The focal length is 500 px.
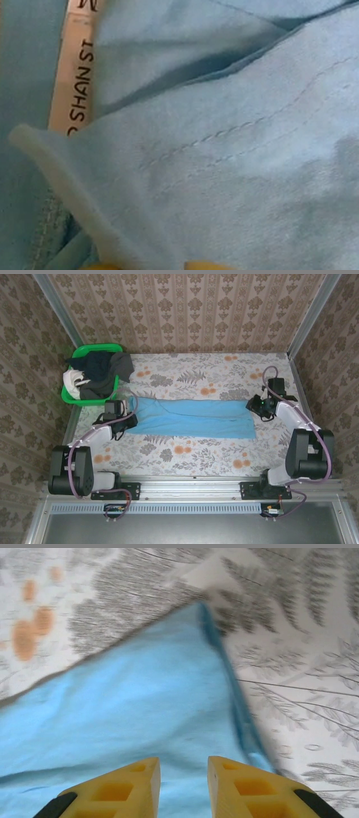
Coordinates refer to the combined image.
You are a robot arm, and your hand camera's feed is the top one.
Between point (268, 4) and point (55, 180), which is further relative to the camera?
point (268, 4)

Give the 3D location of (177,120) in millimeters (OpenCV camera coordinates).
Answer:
(-1, -4, 118)

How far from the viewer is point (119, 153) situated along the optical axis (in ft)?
0.368

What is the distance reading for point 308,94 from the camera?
0.131m

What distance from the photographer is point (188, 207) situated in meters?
0.120

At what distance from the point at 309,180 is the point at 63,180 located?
66 mm

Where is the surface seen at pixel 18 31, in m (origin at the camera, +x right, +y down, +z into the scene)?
(-0.040, -0.026, 0.120)

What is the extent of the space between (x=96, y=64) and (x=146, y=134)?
0.072ft

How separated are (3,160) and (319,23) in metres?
0.086

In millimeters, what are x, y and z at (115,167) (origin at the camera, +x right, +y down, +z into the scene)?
(-14, 7, 110)

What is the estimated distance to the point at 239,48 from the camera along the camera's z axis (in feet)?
0.424

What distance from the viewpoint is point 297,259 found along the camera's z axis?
0.426 feet

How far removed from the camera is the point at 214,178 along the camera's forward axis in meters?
0.123

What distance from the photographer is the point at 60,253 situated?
4.49 inches

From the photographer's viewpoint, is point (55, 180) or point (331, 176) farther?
point (331, 176)

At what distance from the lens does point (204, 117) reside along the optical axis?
0.120 meters

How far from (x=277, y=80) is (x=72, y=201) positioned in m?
0.059

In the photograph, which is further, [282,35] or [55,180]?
[282,35]

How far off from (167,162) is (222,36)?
0.036m

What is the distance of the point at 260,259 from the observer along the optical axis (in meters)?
0.127

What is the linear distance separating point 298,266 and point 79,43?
0.259 feet
